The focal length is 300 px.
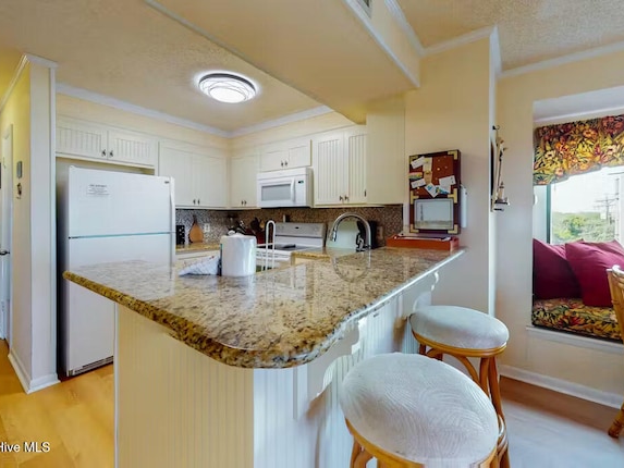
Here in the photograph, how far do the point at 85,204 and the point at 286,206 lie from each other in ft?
5.92

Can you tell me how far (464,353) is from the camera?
3.95 ft

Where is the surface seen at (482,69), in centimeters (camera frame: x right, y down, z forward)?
(104, -101, 186)

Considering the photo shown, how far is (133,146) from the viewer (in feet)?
9.70

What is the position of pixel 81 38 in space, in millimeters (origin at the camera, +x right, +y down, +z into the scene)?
(-1452, -1227, 1787)

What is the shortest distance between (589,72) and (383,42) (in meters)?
1.61

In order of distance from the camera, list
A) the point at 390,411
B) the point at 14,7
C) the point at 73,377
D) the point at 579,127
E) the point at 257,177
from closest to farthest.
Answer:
the point at 390,411 → the point at 14,7 → the point at 73,377 → the point at 579,127 → the point at 257,177

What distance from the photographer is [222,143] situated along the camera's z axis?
12.7 ft

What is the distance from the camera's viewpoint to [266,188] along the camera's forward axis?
340cm

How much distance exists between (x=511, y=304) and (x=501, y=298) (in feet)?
0.23

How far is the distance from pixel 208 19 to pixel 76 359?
8.16 feet

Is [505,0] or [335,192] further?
[335,192]

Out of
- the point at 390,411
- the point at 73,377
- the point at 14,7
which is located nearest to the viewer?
the point at 390,411

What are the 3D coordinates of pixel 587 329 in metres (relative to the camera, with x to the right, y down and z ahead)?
(1.88, 0.65, 2.13)

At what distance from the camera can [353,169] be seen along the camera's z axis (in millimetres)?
2905

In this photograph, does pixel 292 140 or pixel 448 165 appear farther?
pixel 292 140

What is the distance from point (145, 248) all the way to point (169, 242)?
0.23 m

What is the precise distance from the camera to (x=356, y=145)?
2.89m

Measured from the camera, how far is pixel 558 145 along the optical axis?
2656 mm

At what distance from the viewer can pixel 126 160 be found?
291 cm

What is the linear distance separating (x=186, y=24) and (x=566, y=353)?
307cm

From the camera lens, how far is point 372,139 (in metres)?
2.34

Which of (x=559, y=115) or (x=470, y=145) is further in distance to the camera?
(x=559, y=115)
